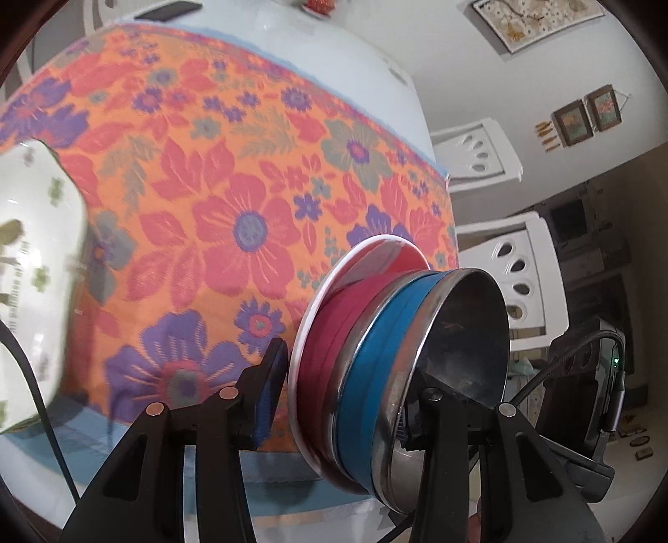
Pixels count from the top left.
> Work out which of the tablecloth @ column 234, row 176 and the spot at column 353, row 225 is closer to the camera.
the tablecloth @ column 234, row 176
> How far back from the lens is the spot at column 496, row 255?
587mm
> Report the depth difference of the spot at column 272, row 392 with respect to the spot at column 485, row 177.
-549mm
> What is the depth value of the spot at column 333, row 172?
281mm
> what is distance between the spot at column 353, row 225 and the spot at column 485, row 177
631mm
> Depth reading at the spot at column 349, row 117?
340mm
